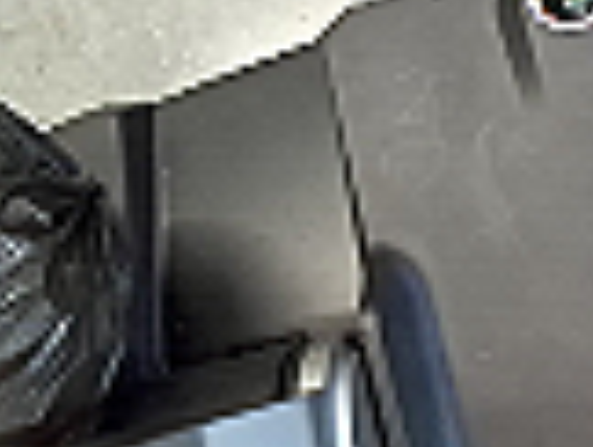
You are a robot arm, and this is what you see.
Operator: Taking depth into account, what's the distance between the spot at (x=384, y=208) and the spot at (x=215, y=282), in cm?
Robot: About 14.8 cm apart.
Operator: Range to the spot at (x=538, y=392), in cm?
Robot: Roughly 37.0 cm.
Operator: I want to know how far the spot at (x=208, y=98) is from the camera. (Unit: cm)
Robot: Around 56.4 cm.
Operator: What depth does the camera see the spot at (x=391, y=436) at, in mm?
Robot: 369 mm from the camera.
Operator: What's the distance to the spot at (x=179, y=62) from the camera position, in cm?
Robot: Around 86.9 cm.
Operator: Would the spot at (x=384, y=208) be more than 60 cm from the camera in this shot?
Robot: nope
